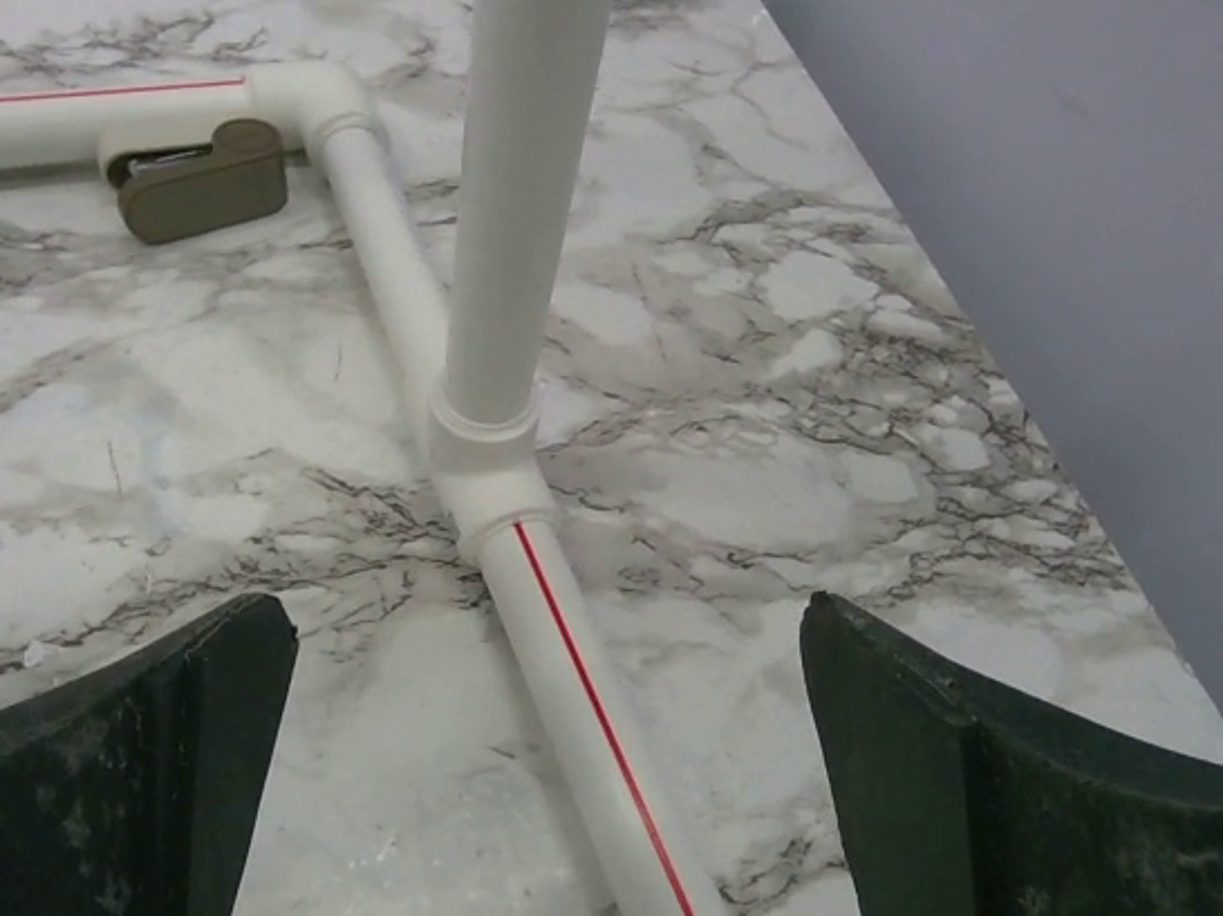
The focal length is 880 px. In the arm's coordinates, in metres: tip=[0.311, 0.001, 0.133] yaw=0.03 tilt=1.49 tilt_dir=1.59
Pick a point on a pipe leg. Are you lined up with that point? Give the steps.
Pipe leg: at (502, 231)
Spot straight below the gripper: (486, 818)
Offset right in the picture: about -0.012 m
Offset up in the picture: about 0.091 m
Picture right, in the arm's axes = (cos(yaw), sin(yaw)) = (cos(0.03), sin(0.03)) = (1.000, 0.030)
Picture up, in the arm's axes = (-sin(yaw), cos(yaw)) = (-0.030, 1.000)
Move = offset right * picture right + offset up * picture up = -0.012 * (1.000, 0.030) + 0.091 * (-0.030, 1.000) = (-0.015, 0.091) m
Goal = tip + move = (0.311, 0.001) + (-0.015, 0.091) = (0.296, 0.092) m
Distance to move = sqrt((-0.015)^2 + 0.091^2) = 0.092 m
Lined up (within 0.02 m)? 0.092 >= 0.02, so no
